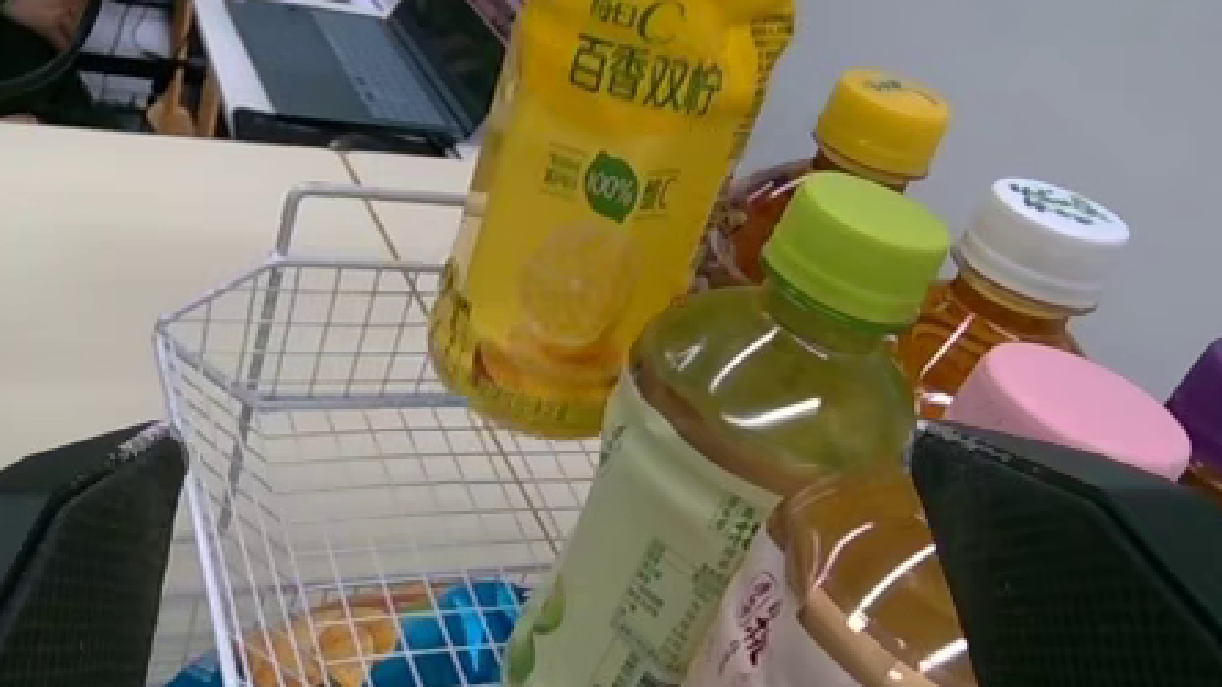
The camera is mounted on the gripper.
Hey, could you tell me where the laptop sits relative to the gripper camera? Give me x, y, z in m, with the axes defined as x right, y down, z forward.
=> (-0.069, -0.329, 1.207)
